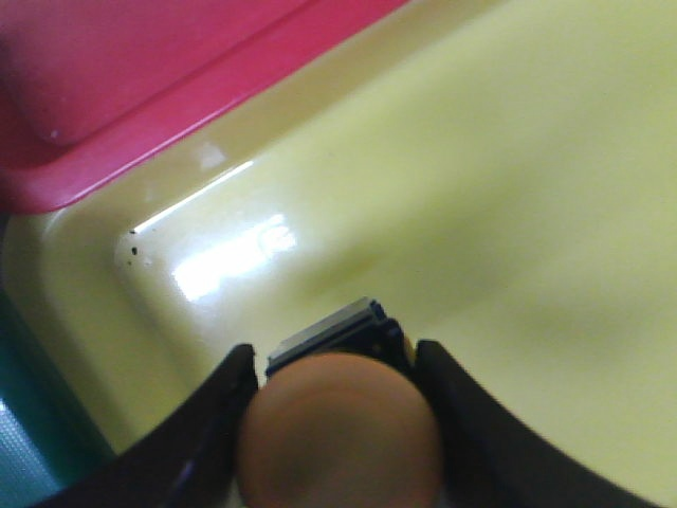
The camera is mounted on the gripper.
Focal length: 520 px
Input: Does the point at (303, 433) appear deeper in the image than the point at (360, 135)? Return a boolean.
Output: False
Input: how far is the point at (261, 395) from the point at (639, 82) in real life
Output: About 18.8 cm
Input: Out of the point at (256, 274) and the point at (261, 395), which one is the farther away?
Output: The point at (256, 274)
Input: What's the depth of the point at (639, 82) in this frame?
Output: About 19.8 cm
